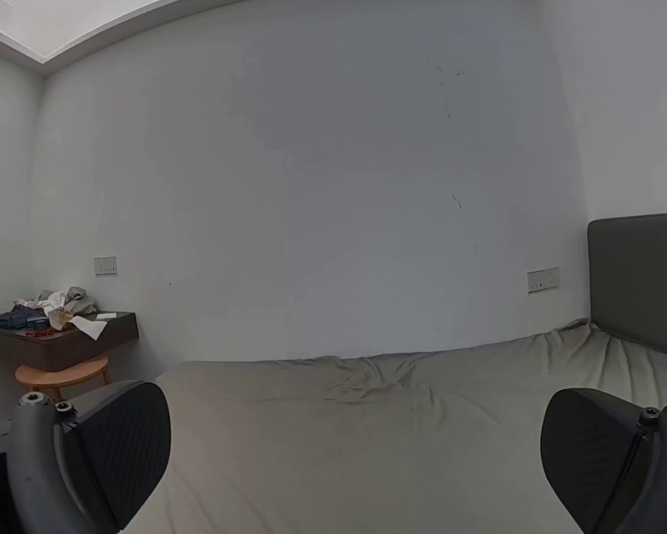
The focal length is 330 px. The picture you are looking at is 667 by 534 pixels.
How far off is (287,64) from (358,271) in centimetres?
103.7

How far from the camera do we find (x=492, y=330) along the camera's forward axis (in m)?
1.37

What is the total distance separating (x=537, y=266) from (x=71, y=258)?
98.56 inches

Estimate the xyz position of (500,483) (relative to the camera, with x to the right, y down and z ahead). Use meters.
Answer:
(0.334, 0.471, 0.545)

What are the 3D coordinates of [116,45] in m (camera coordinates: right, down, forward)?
(-1.415, -1.323, 1.464)

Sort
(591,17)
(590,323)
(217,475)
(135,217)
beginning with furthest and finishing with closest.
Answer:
(135,217) > (590,323) > (591,17) > (217,475)

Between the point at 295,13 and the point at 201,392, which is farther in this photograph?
the point at 295,13

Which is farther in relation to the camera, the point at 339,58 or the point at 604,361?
the point at 339,58

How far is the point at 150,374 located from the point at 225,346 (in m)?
0.53

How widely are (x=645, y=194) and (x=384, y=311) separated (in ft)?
3.94

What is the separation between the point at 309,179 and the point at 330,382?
0.85 m

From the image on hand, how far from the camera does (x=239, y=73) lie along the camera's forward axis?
4.585 feet

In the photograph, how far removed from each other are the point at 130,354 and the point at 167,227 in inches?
29.66

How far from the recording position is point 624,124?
0.88 meters

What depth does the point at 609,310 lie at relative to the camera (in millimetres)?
1113

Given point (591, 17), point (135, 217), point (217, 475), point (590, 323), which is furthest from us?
point (135, 217)

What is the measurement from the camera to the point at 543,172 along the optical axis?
1.28 meters

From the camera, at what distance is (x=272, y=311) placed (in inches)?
57.88

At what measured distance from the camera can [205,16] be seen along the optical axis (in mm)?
1395

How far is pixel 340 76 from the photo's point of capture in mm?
1349

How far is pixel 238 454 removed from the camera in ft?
2.56

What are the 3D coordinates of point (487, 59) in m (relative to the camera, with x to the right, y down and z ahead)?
(0.742, -0.991, 1.260)

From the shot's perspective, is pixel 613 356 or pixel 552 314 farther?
pixel 552 314
